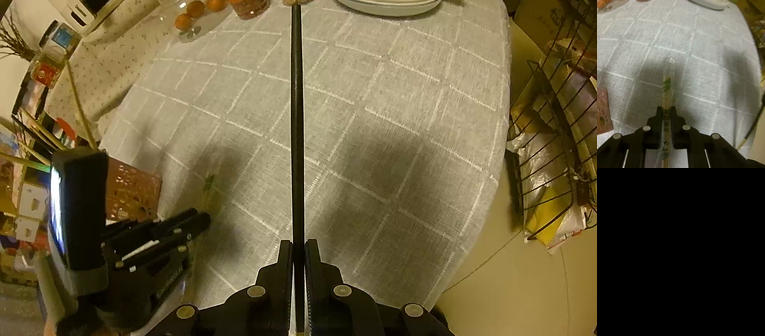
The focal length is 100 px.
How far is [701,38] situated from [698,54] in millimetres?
43

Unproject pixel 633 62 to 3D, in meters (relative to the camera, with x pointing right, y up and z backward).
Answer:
(-0.080, 0.038, -0.146)

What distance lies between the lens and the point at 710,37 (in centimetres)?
19.4

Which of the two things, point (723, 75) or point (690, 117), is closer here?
point (690, 117)

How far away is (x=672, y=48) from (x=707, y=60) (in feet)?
0.23

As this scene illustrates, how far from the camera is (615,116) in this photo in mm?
117

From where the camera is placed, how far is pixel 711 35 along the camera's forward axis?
0.645ft

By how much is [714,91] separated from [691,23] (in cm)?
16.4

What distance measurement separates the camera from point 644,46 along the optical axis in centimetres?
15.7

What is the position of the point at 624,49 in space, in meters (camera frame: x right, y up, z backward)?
(-0.103, 0.066, -0.149)

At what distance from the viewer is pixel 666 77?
0.14m

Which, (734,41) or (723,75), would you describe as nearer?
(723,75)

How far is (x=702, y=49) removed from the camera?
179 mm

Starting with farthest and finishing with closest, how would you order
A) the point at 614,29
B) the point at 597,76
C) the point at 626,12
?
the point at 626,12 → the point at 614,29 → the point at 597,76

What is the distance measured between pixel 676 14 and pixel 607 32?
0.581ft

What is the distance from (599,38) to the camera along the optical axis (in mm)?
144

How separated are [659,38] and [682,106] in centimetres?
13.1

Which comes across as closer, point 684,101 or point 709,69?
point 684,101

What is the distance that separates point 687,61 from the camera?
0.17 metres

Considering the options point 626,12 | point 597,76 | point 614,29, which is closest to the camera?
point 597,76

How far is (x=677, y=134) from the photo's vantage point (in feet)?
0.23

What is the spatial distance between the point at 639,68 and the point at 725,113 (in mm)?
167

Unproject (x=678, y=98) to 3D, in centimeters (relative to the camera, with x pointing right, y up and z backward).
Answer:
(-0.3, -2.1, -14.4)
